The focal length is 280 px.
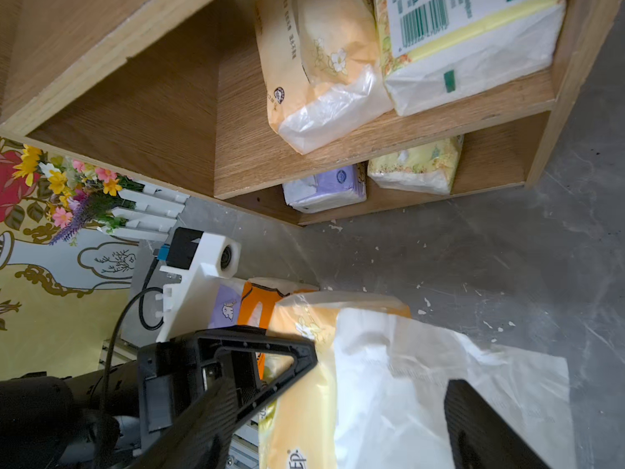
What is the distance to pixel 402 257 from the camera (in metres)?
0.365

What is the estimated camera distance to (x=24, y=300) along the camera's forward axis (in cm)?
59.4

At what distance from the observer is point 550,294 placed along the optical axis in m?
0.277

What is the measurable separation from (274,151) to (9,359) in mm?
682

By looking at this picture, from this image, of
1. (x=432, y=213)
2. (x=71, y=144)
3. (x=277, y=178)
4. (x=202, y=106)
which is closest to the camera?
(x=71, y=144)

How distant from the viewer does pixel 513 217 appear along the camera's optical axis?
0.305 m

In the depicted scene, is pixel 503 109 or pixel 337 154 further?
pixel 337 154

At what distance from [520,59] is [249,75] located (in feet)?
0.834

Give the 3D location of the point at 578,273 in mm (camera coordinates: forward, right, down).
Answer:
(268, 274, 38)

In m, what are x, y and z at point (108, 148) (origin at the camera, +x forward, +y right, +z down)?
(0.230, -0.155, -0.062)

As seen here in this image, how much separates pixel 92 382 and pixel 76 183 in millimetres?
407

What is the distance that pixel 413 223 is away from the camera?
0.364 metres

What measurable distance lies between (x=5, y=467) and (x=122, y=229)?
468 mm

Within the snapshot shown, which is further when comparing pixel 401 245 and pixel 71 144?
pixel 401 245

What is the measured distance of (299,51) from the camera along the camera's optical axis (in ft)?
0.660

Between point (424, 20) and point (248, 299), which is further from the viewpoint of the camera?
point (248, 299)

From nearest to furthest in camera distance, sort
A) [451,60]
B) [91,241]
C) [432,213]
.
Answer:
[451,60], [432,213], [91,241]

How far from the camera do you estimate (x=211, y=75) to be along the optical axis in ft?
1.077

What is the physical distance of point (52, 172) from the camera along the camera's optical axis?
50.9cm

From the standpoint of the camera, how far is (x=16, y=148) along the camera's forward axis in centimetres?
57.2

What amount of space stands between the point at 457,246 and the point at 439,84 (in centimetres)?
21.2

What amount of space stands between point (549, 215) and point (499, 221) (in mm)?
48

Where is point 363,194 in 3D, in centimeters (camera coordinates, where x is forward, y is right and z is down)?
(37.0, 6.9, -4.9)
